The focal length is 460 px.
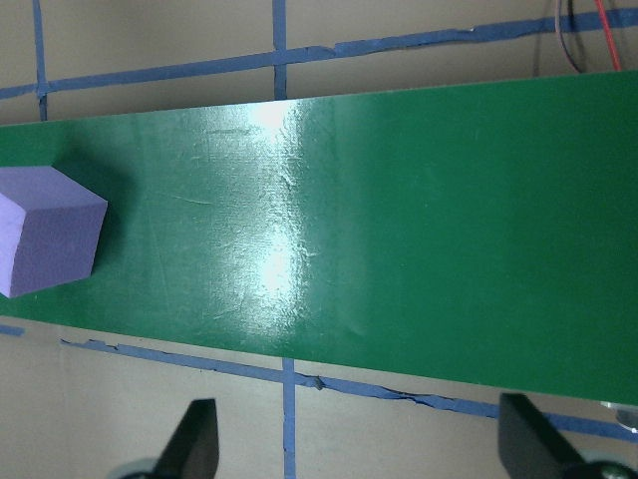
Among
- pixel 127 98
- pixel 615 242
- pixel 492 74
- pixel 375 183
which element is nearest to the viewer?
pixel 615 242

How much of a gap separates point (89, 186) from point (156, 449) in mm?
255

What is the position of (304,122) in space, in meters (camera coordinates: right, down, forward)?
(-0.010, -0.064, 0.253)

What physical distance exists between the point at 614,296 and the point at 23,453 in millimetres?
585

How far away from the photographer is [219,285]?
286mm

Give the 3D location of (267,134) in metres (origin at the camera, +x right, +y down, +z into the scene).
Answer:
(-0.032, -0.059, 0.262)

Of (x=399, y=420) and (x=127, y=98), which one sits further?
(x=127, y=98)

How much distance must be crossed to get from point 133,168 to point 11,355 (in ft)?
1.069

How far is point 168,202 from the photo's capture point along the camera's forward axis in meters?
0.293

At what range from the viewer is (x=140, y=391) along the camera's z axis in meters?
0.423

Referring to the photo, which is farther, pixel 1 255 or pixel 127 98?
pixel 127 98

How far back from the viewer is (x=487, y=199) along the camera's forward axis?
0.735ft

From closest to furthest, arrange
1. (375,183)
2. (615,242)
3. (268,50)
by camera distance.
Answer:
(615,242) → (375,183) → (268,50)

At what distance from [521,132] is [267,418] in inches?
11.27

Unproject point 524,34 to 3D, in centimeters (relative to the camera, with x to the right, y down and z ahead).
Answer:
(11.7, -11.9, 26.8)

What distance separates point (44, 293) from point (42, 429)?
0.228 meters

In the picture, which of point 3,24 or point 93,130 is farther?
point 3,24

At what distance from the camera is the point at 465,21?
27.9 centimetres

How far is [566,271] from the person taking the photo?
0.216m

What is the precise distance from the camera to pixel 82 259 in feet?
1.022

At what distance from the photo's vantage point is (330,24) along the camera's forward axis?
310mm

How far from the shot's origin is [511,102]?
214 millimetres

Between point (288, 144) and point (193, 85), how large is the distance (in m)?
0.143
